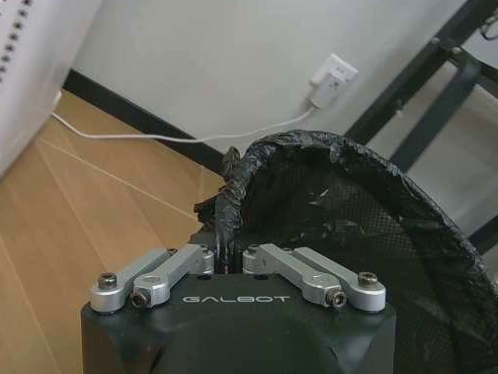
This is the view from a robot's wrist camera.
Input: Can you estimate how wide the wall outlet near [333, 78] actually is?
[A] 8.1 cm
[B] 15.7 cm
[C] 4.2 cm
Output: A
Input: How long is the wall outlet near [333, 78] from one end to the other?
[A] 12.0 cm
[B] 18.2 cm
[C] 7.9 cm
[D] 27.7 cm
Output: A
